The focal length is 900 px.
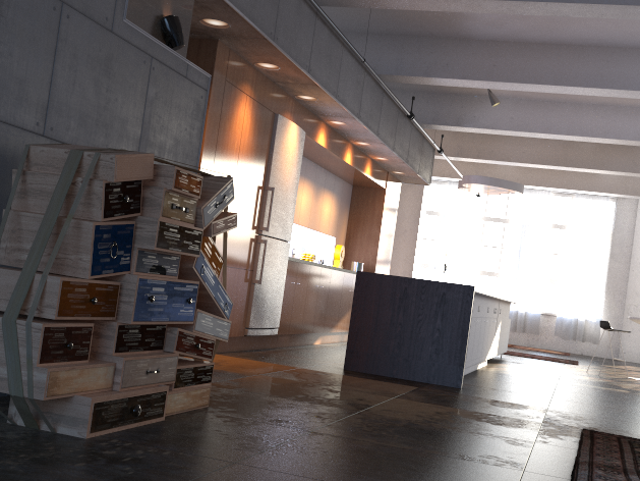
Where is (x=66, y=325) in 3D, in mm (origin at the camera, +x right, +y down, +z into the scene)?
(-1060, 356, 3761)

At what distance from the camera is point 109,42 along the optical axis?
510 cm

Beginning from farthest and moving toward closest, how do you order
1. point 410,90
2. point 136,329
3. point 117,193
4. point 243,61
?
1. point 410,90
2. point 243,61
3. point 136,329
4. point 117,193

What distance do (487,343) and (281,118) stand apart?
4.28 m

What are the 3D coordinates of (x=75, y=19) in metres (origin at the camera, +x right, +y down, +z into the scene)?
(-1.29, -1.16, 4.77)

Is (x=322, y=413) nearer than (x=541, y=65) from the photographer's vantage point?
Yes

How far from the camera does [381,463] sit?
13.5 feet

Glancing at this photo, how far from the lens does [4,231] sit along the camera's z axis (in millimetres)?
4011

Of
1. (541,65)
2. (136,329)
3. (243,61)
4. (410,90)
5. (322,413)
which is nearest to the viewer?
(136,329)

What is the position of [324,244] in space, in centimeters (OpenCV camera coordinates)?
(6, 6, 1398)

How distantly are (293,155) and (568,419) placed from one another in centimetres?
417

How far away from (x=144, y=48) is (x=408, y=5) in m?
3.67

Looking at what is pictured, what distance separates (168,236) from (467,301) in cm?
461

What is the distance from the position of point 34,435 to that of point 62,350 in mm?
364

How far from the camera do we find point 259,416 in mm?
5011

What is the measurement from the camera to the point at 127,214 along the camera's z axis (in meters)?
4.14

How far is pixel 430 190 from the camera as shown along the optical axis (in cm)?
2262

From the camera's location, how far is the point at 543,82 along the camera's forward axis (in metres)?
10.7

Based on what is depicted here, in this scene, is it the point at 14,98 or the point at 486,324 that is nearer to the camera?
the point at 14,98

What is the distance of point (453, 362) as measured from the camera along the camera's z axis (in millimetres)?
8388

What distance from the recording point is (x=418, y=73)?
11109 millimetres

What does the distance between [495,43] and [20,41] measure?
756cm

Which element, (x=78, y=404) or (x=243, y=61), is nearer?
(x=78, y=404)
